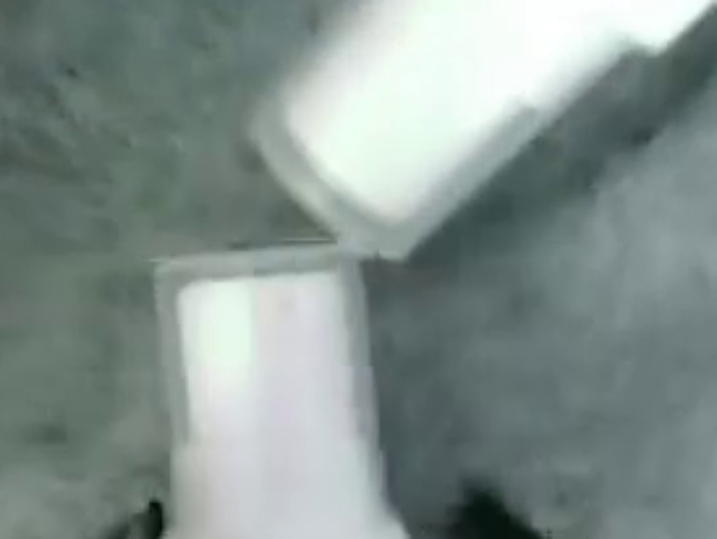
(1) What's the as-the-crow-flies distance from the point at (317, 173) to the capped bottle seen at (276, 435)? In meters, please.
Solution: Roughly 0.023m.
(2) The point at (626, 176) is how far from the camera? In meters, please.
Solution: Roughly 0.108m from the viewpoint.
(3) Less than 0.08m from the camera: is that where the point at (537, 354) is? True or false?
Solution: false
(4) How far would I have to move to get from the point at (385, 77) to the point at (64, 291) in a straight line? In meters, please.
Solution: Estimated: 0.036m.
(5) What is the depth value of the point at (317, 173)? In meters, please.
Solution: Close to 0.103m.
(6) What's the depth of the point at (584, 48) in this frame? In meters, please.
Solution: Its depth is about 0.092m.
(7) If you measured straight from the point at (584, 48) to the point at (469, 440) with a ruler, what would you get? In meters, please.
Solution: Straight line: 0.042m.
